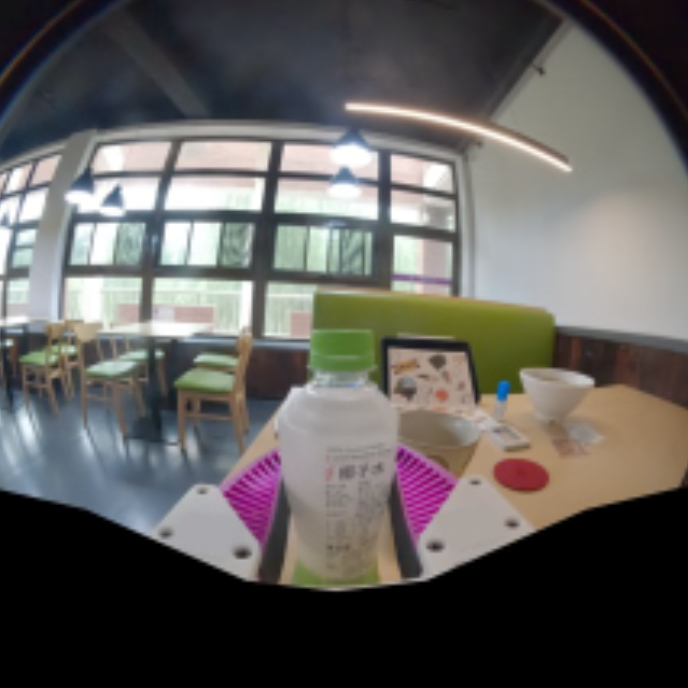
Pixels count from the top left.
**Question:** Estimate depth: the point at 285,360. In meters, please.
**Answer:** 2.94 metres

**Question:** Tell me how far into the scene the point at 211,434 sits, measured from the camera. In meters, please.
**Answer:** 1.97 metres

**Question:** depth of the point at 192,124
In meters, please.
**Answer:** 2.14 metres

**Question:** Determine whether the point at 201,289 is positioned farther from the camera than the point at 163,382. Answer yes or no.
**Answer:** yes

**Question:** How much distance separates the camera from the point at 172,124, in meters?
**Answer:** 2.04 metres

**Question:** How far from the camera would you say the point at 172,237 is, in meters?
**Answer:** 2.61 metres

**Question:** What is the distance between the point at 172,124 and the point at 163,382, measured point to point, in meters?
**Answer:** 3.02 metres

**Question:** Can you estimate how far the point at 192,124 is from the point at 211,434, in meters?
**Answer:** 3.37 metres

